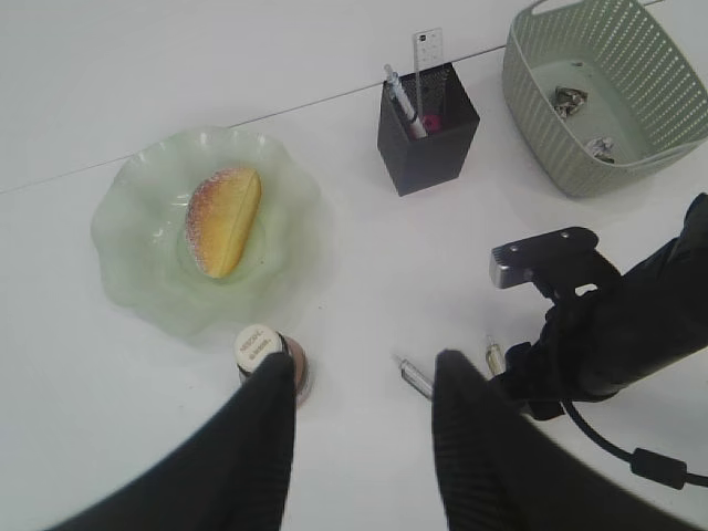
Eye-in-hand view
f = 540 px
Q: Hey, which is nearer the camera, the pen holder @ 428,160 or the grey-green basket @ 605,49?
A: the pen holder
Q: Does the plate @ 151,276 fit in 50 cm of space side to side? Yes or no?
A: yes
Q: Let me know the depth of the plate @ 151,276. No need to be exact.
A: 54 cm
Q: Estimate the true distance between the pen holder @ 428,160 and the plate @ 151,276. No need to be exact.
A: 30 cm
